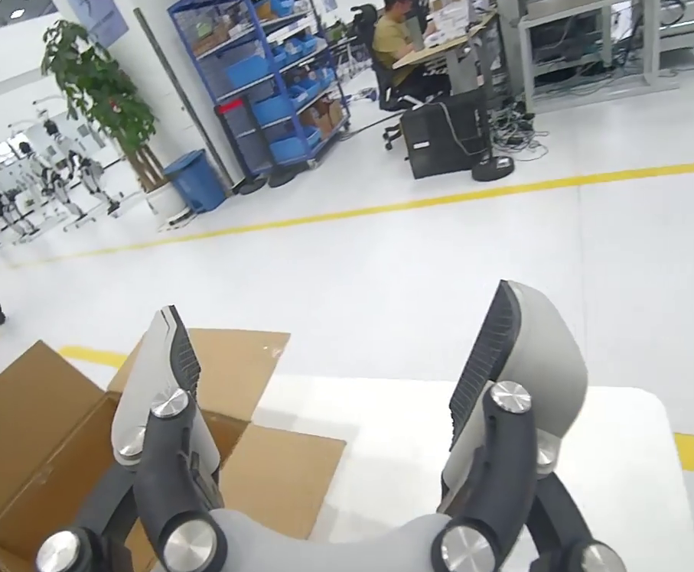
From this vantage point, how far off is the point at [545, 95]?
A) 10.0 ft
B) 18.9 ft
A
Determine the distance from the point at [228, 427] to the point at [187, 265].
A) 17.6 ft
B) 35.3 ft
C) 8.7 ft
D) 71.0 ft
C
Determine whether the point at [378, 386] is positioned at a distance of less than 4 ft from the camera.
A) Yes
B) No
A
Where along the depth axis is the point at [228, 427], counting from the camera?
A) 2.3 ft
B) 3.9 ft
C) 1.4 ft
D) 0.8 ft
C
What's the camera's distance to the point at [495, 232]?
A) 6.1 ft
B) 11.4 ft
A
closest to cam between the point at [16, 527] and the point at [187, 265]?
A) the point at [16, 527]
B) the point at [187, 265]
A
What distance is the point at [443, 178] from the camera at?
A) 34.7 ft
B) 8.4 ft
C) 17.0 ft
B
